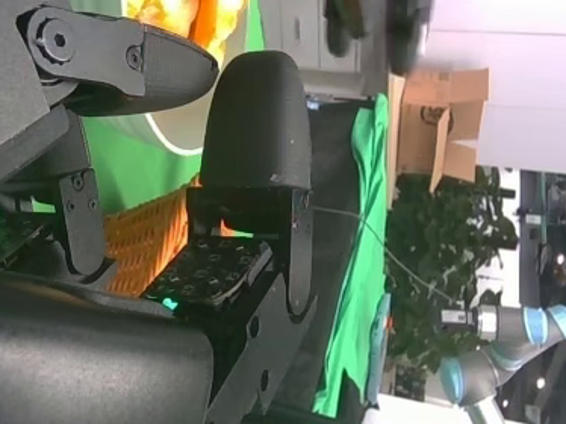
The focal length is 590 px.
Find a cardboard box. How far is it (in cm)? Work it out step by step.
Position in the image: (436, 108)
Opposite edges: (438, 71), (438, 183)
Size in pixels = 183 - 71 = 112 px
Actual size ≈ 47.2 cm
Depth = focal length × actual size / size in pixels = 590 × 47.2 / 112 = 248.6 cm
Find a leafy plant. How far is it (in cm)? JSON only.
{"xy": [447, 233], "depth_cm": 442.1}
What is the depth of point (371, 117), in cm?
137.8
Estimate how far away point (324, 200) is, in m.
1.223
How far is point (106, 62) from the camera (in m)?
0.130
